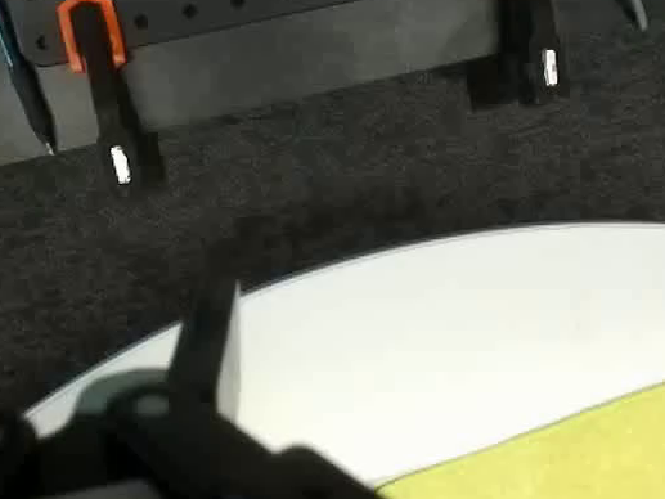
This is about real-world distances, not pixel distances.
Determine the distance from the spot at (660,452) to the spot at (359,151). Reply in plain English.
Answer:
Just about 0.84 m.
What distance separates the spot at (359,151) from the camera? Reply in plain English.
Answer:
I'd say 1.45 m.
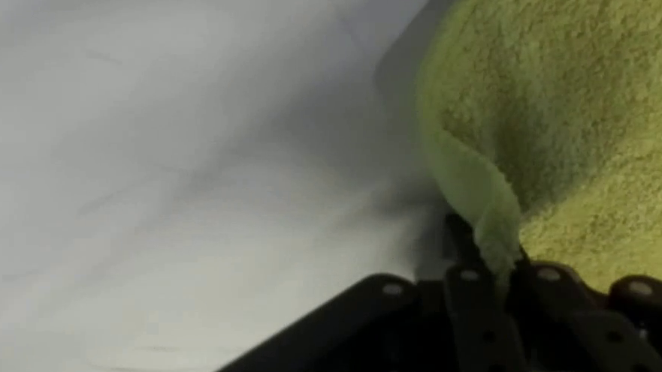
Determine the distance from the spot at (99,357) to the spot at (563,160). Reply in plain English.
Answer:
Just about 0.17 m.
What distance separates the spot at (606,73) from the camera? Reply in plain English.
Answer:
I'd say 0.15 m.
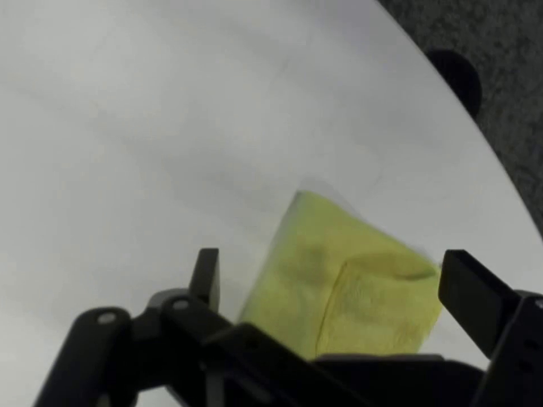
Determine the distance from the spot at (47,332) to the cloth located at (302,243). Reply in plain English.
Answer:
Just about 0.16 m.
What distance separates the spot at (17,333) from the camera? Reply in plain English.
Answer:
I'd say 0.23 m.
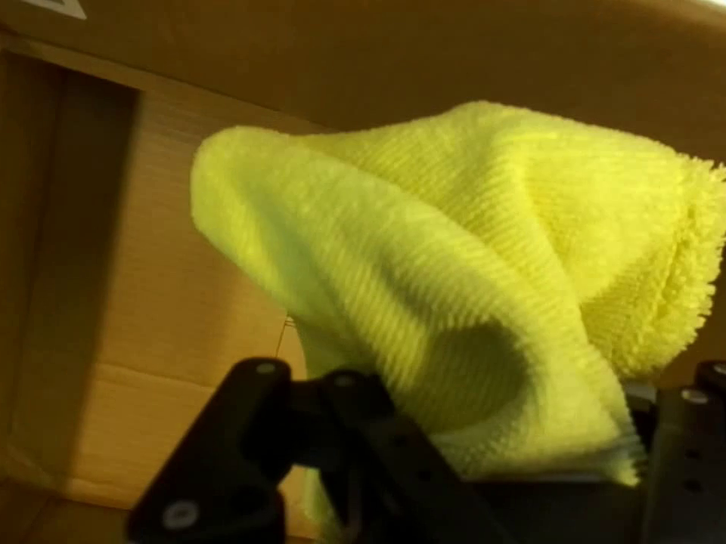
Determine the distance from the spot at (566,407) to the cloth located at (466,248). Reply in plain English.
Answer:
Just about 0.04 m.
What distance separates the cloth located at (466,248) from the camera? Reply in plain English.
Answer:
I'd say 0.12 m.
